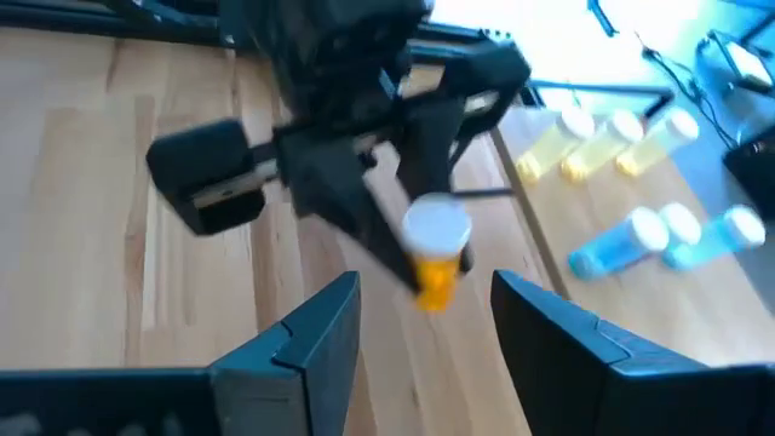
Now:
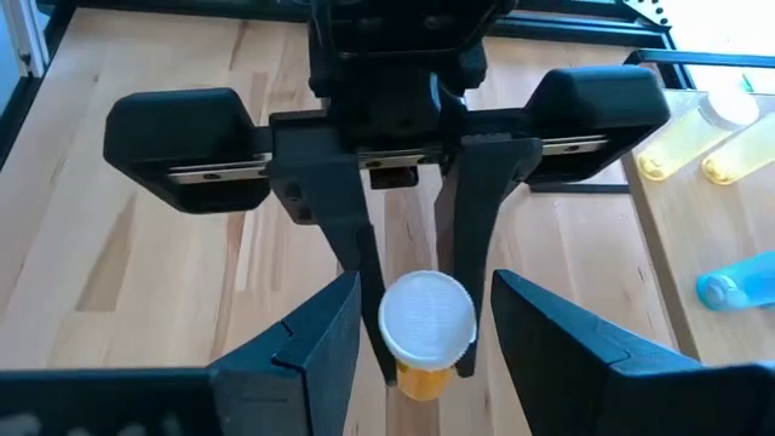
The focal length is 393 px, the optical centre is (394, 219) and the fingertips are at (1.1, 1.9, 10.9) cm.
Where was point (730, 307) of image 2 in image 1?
[594, 275]
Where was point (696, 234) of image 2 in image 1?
[564, 222]
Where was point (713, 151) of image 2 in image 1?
[567, 158]
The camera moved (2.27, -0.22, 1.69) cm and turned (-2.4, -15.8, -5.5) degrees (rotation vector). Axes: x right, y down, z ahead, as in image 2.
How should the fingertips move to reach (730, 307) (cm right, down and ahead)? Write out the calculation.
Match in image 1: (594, 275)
Lens distortion: small, but there's too little parallax to triangulate reliably
Estimated depth ≈ 21.2 cm
Right of the camera ≈ 18.4 cm
Down from the camera ≈ 4.8 cm
Offset = (right, down, depth) − fingertips = (18.4, 4.8, 21.2) − (1.1, 1.9, 10.9) = (17.3, 2.9, 10.3) cm
Between the fingers? no
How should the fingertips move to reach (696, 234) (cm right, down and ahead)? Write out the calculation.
Match in image 1: (564, 222)
Lens distortion: small, but there's too little parallax to triangulate reliably
Estimated depth ≈ 23.7 cm
Right of the camera ≈ 18.4 cm
Down from the camera ≈ 0.9 cm
Offset = (right, down, depth) − fingertips = (18.4, 0.9, 23.7) − (1.1, 1.9, 10.9) = (17.3, -1.0, 12.8) cm
Between the fingers? no
